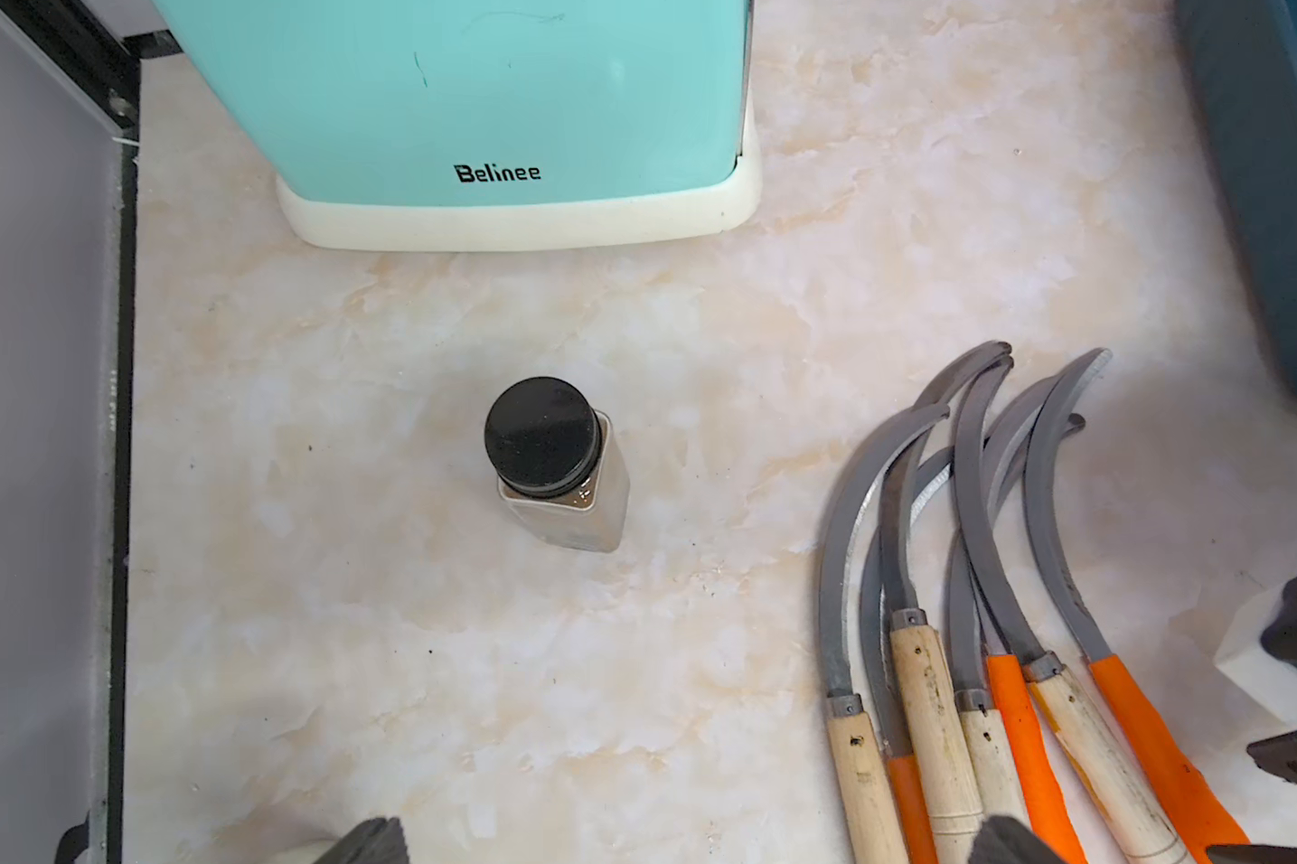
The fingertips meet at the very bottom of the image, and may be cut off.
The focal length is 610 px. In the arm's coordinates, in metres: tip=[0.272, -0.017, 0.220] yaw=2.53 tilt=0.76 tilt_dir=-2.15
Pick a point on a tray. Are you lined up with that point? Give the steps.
Tray: pixel (1271, 228)
Going straight down, the gripper lands at: (694, 757)
Error right in the image ≈ 0.316 m
Error up in the image ≈ 0.252 m
Image right, in the arm's axes = (cos(yaw), sin(yaw)) = (cos(2.53), sin(2.53)) = (-0.819, 0.574)
Image up, in the arm's axes = (-sin(yaw), cos(yaw)) = (-0.574, -0.819)
Move = error right × image right + error up × image up = 0.316 × (-0.819, 0.574) + 0.252 × (-0.574, -0.819) = (-0.403, -0.025) m
Target = tip + move = (0.272, -0.017) + (-0.403, -0.025) = (-0.131, -0.042) m
Distance to move = √((-0.403)² + (-0.025)²) = 0.404 m
Lined up (within 0.02 m)? 0.404 ≥ 0.02, so no
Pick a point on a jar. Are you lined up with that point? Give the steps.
Jar: pixel (551, 458)
Going straight down, the gripper lands at: (694, 757)
Error right in the image ≈ -0.050 m
Error up in the image ≈ 0.103 m
Image right, in the arm's axes = (cos(yaw), sin(yaw)) = (cos(2.53), sin(2.53)) = (-0.819, 0.574)
Image up, in the arm's axes = (-sin(yaw), cos(yaw)) = (-0.574, -0.819)
Move = error right × image right + error up × image up = -0.050 × (-0.819, 0.574) + 0.103 × (-0.574, -0.819) = (-0.018, -0.113) m
Target = tip + move = (0.272, -0.017) + (-0.018, -0.113) = (0.254, -0.130) m
Distance to move = √((-0.018)² + (-0.113)²) = 0.114 m
Lined up (within 0.02 m)? 0.114 ≥ 0.02, so no
